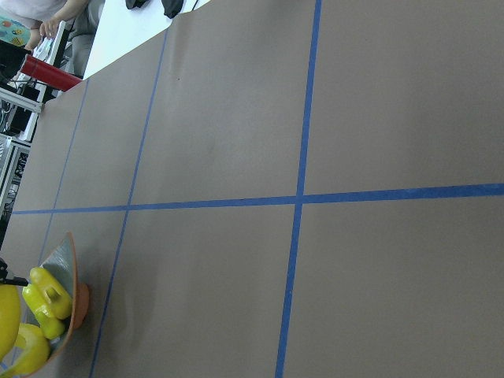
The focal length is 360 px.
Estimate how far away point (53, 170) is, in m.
1.060
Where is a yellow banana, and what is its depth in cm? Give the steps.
Position in the image: (9, 295)
Opposite edges: (10, 285), (10, 350)
Span in pixels = 350 - 285 = 65 px
True span: about 9.8 cm
Distance = focal length * true span / span in pixels = 360 * 9.8 / 65 = 54.3 cm
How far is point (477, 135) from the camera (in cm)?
31.2
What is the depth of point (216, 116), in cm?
57.8
